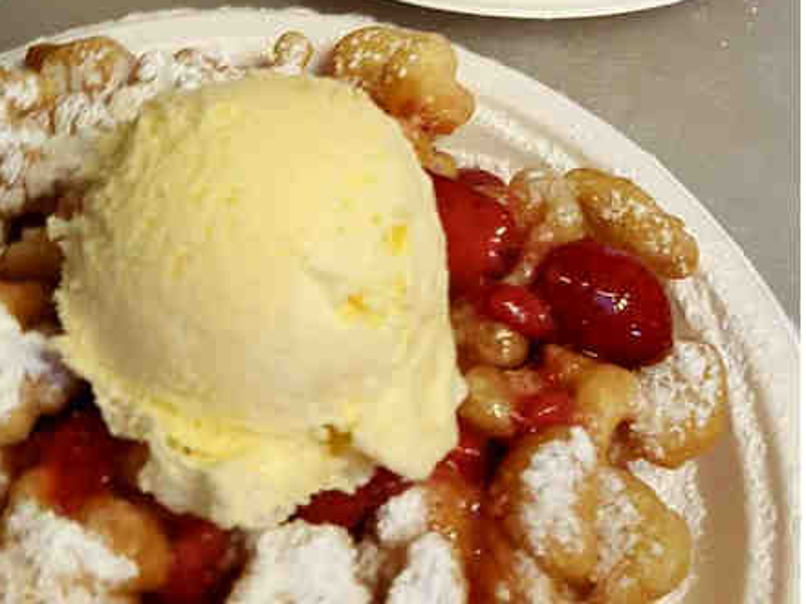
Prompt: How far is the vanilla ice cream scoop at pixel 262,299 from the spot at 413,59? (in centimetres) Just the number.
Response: 9.1

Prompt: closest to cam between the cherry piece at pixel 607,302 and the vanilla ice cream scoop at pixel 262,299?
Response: vanilla ice cream scoop

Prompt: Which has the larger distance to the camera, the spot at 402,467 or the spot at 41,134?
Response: spot at 41,134

